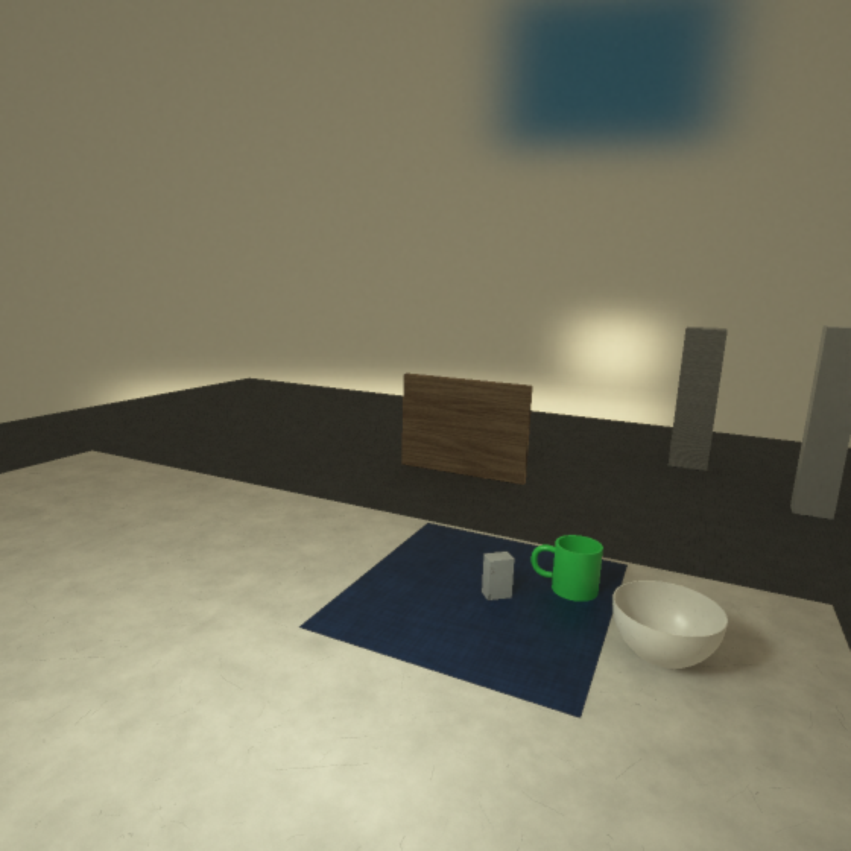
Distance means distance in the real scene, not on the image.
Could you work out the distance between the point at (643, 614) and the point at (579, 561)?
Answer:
12.0 cm
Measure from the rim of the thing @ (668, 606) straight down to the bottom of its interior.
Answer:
6.8 cm
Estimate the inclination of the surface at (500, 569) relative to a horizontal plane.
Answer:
89°
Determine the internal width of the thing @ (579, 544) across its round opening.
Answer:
6.8 cm
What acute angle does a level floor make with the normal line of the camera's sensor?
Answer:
13°
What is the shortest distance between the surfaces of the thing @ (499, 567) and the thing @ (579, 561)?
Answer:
5.3 cm
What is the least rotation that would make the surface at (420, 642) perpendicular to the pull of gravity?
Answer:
0°
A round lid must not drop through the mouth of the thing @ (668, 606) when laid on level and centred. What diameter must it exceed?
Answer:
14.4 cm
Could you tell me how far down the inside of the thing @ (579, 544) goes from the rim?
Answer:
7.6 cm
